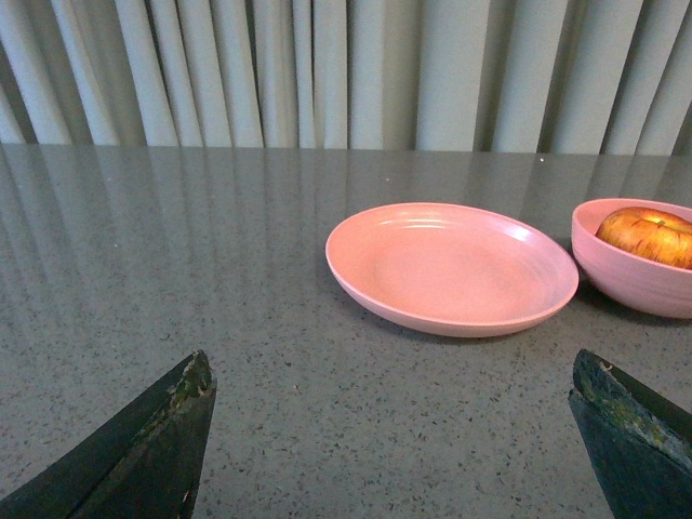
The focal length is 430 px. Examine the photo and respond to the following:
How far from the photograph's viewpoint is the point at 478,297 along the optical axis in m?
0.332

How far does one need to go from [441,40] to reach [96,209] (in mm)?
522

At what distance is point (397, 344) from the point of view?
0.289 metres

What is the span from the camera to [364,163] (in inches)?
25.62

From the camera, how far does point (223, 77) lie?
2.158ft

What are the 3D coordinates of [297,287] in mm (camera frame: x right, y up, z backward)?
(-38, -17, -348)

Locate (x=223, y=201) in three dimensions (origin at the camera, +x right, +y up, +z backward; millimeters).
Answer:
(-144, 76, -509)

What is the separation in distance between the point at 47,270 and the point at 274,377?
241mm

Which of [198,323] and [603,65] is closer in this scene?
[198,323]

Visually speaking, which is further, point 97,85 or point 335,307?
point 97,85

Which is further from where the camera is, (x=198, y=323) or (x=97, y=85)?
(x=97, y=85)

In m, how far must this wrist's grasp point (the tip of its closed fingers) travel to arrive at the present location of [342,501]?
0.127

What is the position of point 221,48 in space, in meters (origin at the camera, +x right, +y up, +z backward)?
(-0.183, 0.320, -0.630)

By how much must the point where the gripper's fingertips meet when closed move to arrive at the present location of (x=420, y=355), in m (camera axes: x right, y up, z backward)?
(0.039, -0.037, -0.178)

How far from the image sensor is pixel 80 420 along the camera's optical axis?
23.0cm

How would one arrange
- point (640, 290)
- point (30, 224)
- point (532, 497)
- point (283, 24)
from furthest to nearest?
point (283, 24), point (30, 224), point (640, 290), point (532, 497)

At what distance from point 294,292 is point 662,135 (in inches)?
28.18

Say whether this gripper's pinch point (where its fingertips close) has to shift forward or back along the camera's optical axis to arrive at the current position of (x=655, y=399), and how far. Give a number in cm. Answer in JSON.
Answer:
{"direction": "back", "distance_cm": 2.2}

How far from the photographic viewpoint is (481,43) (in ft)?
2.081

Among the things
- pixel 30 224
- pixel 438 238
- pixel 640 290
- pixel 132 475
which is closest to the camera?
pixel 132 475

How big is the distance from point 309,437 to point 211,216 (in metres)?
0.311

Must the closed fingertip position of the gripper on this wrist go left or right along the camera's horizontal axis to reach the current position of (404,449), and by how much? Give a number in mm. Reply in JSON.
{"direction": "right", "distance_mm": 21}

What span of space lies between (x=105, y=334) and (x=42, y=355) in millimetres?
37

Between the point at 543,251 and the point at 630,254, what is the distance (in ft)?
0.262

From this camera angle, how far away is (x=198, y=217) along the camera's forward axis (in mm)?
466

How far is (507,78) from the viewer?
2.218ft

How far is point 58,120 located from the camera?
0.699m
